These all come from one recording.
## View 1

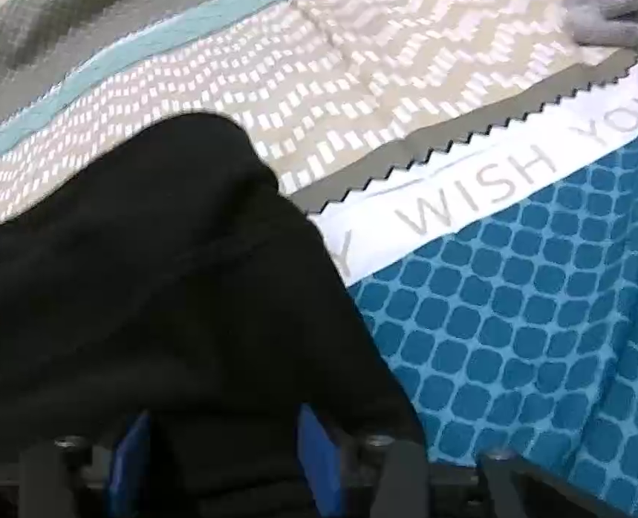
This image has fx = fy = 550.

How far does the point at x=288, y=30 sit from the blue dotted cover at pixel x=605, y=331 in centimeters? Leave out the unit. 35.1
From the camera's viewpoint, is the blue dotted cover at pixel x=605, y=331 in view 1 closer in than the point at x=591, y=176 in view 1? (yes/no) yes
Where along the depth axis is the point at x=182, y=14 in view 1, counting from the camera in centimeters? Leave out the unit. 53.8
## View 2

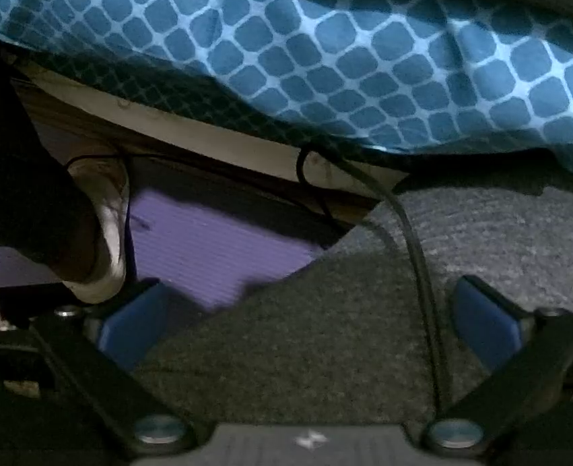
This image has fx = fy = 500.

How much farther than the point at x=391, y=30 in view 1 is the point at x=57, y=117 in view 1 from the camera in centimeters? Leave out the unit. 12.8
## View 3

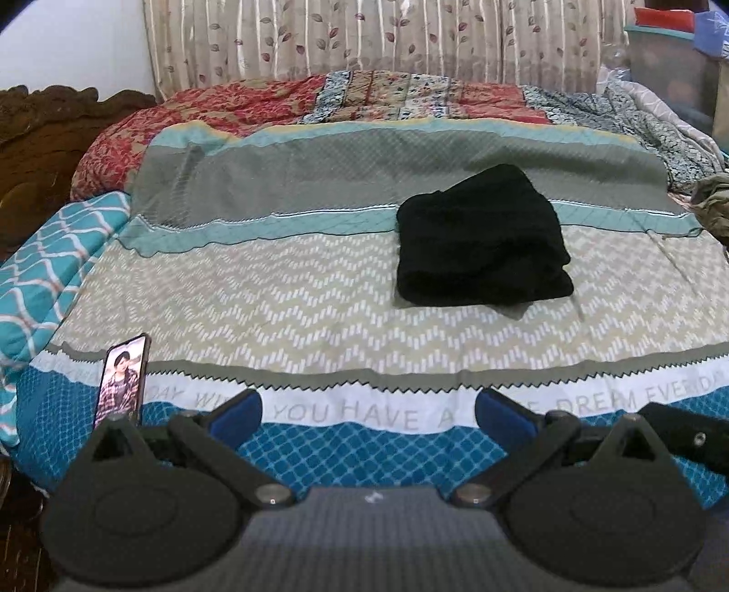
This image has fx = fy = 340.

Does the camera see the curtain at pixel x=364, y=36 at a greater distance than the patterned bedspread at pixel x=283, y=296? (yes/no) yes
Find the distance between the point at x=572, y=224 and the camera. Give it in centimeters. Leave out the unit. 47.0
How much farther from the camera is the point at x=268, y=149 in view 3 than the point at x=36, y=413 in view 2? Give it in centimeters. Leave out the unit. 61.5
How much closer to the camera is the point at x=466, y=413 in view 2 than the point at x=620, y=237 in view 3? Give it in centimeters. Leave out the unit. 37.2
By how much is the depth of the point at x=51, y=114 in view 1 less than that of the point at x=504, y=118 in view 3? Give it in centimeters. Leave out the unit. 18.7
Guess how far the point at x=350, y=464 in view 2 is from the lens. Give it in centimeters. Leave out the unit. 5.5
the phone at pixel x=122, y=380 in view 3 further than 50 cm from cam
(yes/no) no
